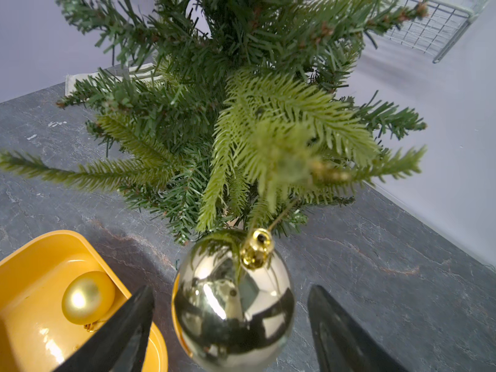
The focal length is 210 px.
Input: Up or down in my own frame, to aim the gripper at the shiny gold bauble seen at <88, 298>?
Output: down
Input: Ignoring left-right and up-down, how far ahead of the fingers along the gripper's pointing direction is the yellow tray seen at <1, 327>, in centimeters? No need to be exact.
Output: 10cm
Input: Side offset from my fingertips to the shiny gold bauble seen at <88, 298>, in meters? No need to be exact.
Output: 0.18m left
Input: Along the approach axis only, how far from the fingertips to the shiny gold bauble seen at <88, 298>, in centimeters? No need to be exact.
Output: 11cm
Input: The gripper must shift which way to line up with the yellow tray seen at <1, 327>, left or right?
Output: left
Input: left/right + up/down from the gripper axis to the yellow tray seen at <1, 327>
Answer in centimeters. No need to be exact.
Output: 30cm left, 19cm down
